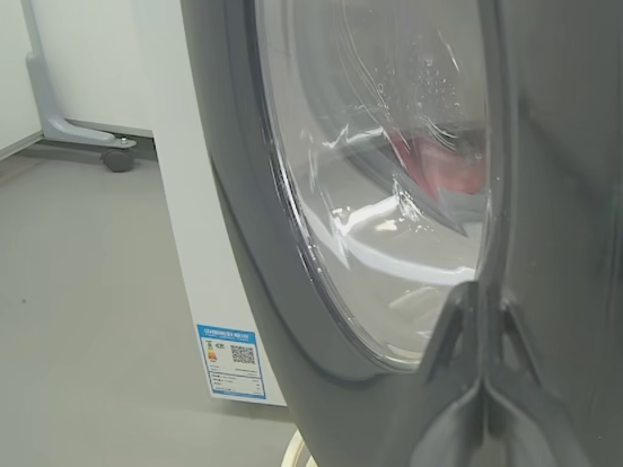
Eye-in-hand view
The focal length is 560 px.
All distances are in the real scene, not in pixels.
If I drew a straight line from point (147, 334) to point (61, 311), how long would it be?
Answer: approx. 13.3 cm
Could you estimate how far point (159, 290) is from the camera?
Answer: approx. 88.7 cm
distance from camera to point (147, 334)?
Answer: approx. 80.6 cm
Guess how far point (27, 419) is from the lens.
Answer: approx. 70.3 cm
